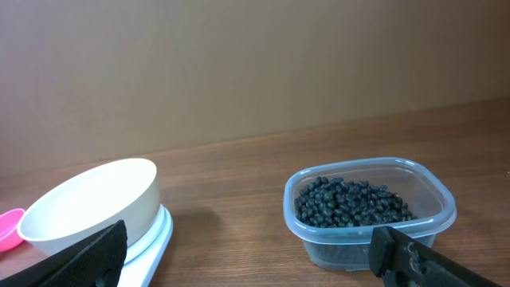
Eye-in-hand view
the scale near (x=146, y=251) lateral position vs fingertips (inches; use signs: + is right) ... -5.3
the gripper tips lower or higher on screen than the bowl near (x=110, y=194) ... lower
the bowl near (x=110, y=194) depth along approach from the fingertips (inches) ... 10.3
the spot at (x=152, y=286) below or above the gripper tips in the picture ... below
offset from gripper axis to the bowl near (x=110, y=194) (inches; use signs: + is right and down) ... -8.9, 6.7
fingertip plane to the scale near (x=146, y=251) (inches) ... 6.5
